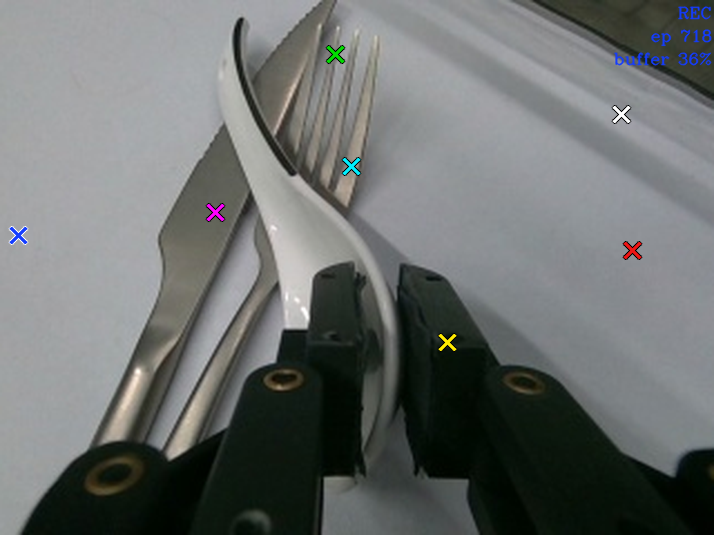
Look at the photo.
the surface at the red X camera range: 121 millimetres
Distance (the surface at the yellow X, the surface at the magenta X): 84 millimetres
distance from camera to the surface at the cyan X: 136 millimetres
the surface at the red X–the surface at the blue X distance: 170 millimetres
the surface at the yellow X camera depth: 73 millimetres
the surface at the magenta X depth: 133 millimetres
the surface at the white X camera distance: 136 millimetres
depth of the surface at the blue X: 140 millimetres
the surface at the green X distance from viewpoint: 152 millimetres
